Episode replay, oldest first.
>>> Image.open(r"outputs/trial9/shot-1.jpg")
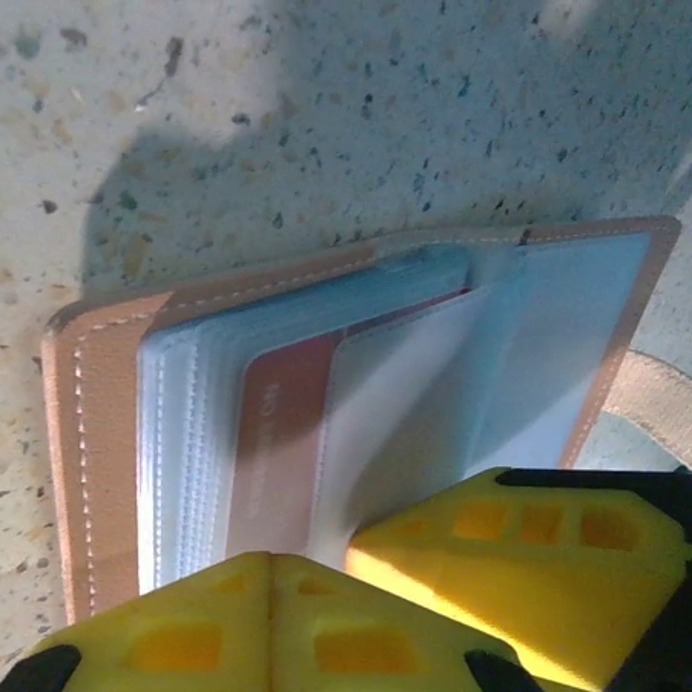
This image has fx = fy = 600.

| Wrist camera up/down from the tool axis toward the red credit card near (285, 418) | Up. |
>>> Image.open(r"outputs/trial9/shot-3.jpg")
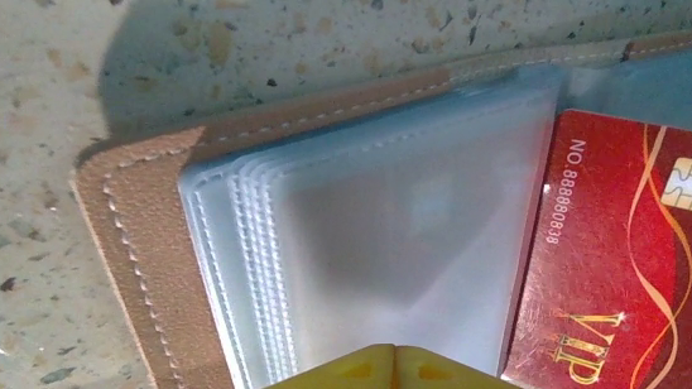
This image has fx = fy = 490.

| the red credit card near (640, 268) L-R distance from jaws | 5.3cm to the right. |
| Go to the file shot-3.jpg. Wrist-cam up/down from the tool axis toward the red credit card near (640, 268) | Up. |
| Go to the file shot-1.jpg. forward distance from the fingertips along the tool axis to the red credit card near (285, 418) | 1.8cm. |
